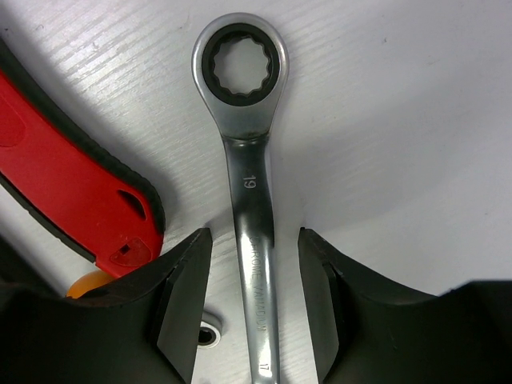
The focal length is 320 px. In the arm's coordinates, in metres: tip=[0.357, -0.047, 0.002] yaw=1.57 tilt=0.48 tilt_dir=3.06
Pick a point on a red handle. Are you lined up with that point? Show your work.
Red handle: at (100, 211)
Spot straight below the gripper: (253, 234)
Error right in the image ≈ -0.060 m
Error up in the image ≈ 0.022 m
Image right, in the arm's axes = (cos(yaw), sin(yaw)) = (cos(1.57), sin(1.57)) = (0.001, 1.000)
Image up, in the arm's axes = (-sin(yaw), cos(yaw)) = (-1.000, 0.001)
Move = error right * image right + error up * image up = -0.060 * (0.001, 1.000) + 0.022 * (-1.000, 0.001) = (-0.022, -0.060) m
Goal = tip + move = (0.357, -0.047) + (-0.022, -0.060) = (0.335, -0.107) m
Length of the move = sqrt((-0.022)^2 + (-0.060)^2) = 0.064 m
Lined up (within 0.02 m)? 0.064 >= 0.02, so no
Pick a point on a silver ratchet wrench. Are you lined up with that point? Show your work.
Silver ratchet wrench: at (242, 116)
Spot straight below the gripper: (253, 234)
Error right in the image ≈ -0.004 m
Error up in the image ≈ 0.057 m
Image right, in the arm's axes = (cos(yaw), sin(yaw)) = (cos(1.57), sin(1.57)) = (0.001, 1.000)
Image up, in the arm's axes = (-sin(yaw), cos(yaw)) = (-1.000, 0.001)
Move = error right * image right + error up * image up = -0.004 * (0.001, 1.000) + 0.057 * (-1.000, 0.001) = (-0.057, -0.004) m
Goal = tip + move = (0.357, -0.047) + (-0.057, -0.004) = (0.300, -0.051) m
Length of the move = sqrt((-0.057)^2 + (-0.004)^2) = 0.057 m
Lined up (within 0.02 m)? 0.057 >= 0.02, so no
